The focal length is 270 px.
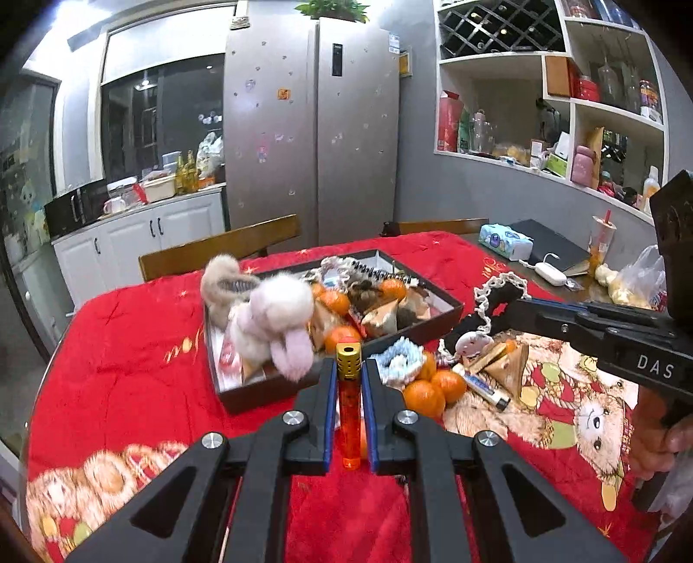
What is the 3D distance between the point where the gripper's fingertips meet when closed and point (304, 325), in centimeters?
11.2

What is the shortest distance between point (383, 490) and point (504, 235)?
654mm

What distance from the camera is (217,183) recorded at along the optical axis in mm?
1431

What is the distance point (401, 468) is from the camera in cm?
6.6

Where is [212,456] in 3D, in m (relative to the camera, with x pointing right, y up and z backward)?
(-0.039, -0.046, -0.059)

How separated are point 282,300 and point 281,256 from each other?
327 mm

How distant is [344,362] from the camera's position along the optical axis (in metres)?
0.112

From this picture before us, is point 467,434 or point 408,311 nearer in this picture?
point 467,434

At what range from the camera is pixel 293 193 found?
1176 millimetres

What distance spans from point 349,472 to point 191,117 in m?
2.105

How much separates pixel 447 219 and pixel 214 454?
1.297 meters

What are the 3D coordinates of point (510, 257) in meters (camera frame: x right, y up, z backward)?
(0.421, 0.100, -0.586)

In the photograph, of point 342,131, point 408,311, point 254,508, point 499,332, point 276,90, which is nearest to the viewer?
point 254,508

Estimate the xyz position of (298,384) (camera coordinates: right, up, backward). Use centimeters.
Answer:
(-4.7, -8.5, -24.4)

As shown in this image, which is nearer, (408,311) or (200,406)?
(200,406)

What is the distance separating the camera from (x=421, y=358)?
242 mm

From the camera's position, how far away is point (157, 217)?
4.055 ft

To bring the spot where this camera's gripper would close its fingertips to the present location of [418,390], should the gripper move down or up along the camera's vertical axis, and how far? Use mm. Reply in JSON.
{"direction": "down", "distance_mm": 48}

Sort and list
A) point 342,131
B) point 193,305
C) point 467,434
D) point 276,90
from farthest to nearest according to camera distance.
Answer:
point 342,131 → point 276,90 → point 193,305 → point 467,434

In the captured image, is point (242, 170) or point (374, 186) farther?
point (374, 186)

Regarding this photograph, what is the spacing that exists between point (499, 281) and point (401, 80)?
1.540m

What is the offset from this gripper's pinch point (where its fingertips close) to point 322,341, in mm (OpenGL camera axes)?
(-28, -15, -162)

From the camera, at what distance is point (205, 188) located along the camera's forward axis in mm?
1364

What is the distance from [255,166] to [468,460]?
4.078 feet

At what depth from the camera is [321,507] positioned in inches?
6.14

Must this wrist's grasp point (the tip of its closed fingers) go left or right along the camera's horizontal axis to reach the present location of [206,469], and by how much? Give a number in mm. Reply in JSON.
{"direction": "left", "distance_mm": 38}

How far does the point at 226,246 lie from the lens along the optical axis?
700mm
